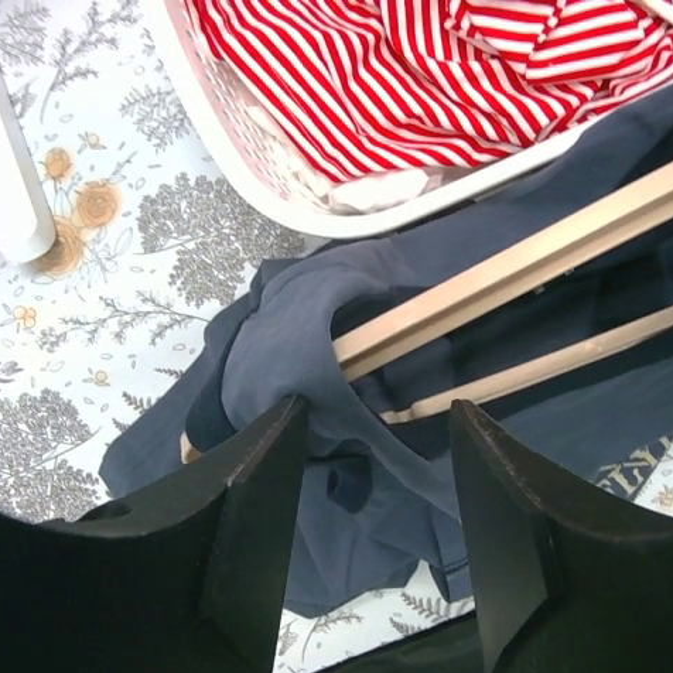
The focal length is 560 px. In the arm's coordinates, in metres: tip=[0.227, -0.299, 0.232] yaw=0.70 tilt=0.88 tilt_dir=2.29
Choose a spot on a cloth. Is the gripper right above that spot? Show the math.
Cloth: at (354, 547)
Spot straight below the gripper: (377, 410)
Error right in the image ≈ -0.019 m
Error up in the image ≈ -0.100 m
Image right, in the arm's axes = (cos(yaw), sin(yaw)) = (cos(0.70), sin(0.70)) = (0.765, 0.644)
Image up, in the arm's axes = (-sin(yaw), cos(yaw)) = (-0.644, 0.765)
Move = error right * image right + error up * image up = -0.019 * (0.765, 0.644) + (-0.100) * (-0.644, 0.765) = (0.050, -0.089) m
Goal = tip + move = (0.227, -0.299) + (0.050, -0.089) = (0.277, -0.388) m
Distance to move = sqrt(0.050^2 + (-0.089)^2) = 0.102 m
Lined up (within 0.02 m)? 0.102 >= 0.02, so no
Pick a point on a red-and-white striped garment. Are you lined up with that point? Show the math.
Red-and-white striped garment: at (379, 85)
Spot straight below the gripper: (377, 410)
Error right in the image ≈ -0.005 m
Error up in the image ≈ 0.162 m
Image right, in the arm's axes = (cos(yaw), sin(yaw)) = (cos(0.70), sin(0.70)) = (0.765, 0.644)
Image up, in the arm's axes = (-sin(yaw), cos(yaw)) = (-0.644, 0.765)
Move = error right * image right + error up * image up = -0.005 * (0.765, 0.644) + 0.162 * (-0.644, 0.765) = (-0.108, 0.121) m
Goal = tip + move = (0.227, -0.299) + (-0.108, 0.121) = (0.119, -0.178) m
Distance to move = sqrt((-0.108)^2 + 0.121^2) = 0.162 m
Lined up (within 0.02 m)? 0.162 >= 0.02, so no
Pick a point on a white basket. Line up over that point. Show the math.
White basket: at (249, 156)
Spot straight below the gripper: (377, 410)
Error right in the image ≈ -0.072 m
Error up in the image ≈ 0.117 m
Image right, in the arm's axes = (cos(yaw), sin(yaw)) = (cos(0.70), sin(0.70)) = (0.765, 0.644)
Image up, in the arm's axes = (-sin(yaw), cos(yaw)) = (-0.644, 0.765)
Move = error right * image right + error up * image up = -0.072 * (0.765, 0.644) + 0.117 * (-0.644, 0.765) = (-0.130, 0.043) m
Goal = tip + move = (0.227, -0.299) + (-0.130, 0.043) = (0.097, -0.256) m
Distance to move = sqrt((-0.130)^2 + 0.043^2) = 0.137 m
Already lined up (within 0.02 m)? 0.137 >= 0.02, so no
